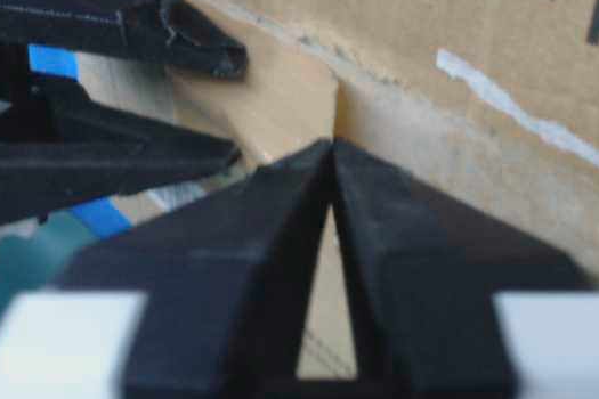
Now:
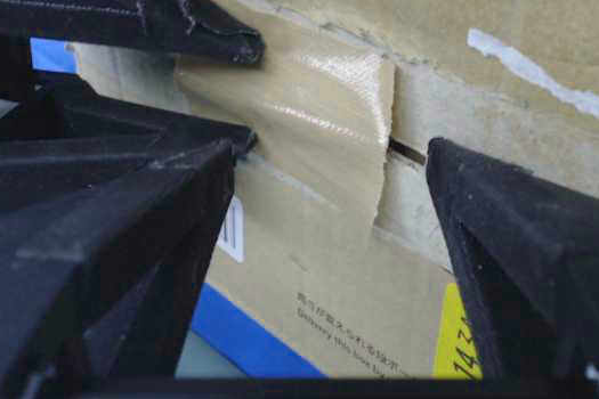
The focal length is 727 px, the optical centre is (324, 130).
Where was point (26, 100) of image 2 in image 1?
[17, 102]
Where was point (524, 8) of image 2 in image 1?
[491, 31]
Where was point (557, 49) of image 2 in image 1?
[523, 75]
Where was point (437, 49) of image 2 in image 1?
[407, 69]
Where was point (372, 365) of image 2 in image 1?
hidden
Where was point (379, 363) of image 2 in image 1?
hidden
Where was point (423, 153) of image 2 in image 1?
hidden
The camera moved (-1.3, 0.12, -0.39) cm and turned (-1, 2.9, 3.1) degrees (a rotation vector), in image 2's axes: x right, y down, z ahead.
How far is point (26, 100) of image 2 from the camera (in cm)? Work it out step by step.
In image 1: (17, 102)
Lens distortion: small
Without the rotation = (17, 102) rotated by (1, -2.9, -3.1) degrees = (-29, 107)
Disparity in x = -29 - 26 = -55 px
Pixels from centre = -29 - 324 = -353 px
Depth = (focal length * move right - pixels from centre * move ahead) / disparity = (727 * (-1.3) - (-353) * (-0.39)) / (-55) = (-945.1 - 137.67) / (-55) = -1082.77 / (-55) = 19.7 cm
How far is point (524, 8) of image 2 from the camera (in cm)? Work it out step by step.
In image 1: (491, 31)
Lens distortion: small
Without the rotation = (491, 31) rotated by (1, -2.9, -3.1) degrees = (447, 11)
Disparity in x = 447 - 524 = -77 px
Pixels from centre = 447 - 324 = 123 px
Depth = (focal length * move right - pixels from centre * move ahead) / disparity = (727 * (-1.3) - 123 * (-0.39)) / (-77) = (-945.1 - (-47.97)) / (-77) = -897.13 / (-77) = 11.7 cm
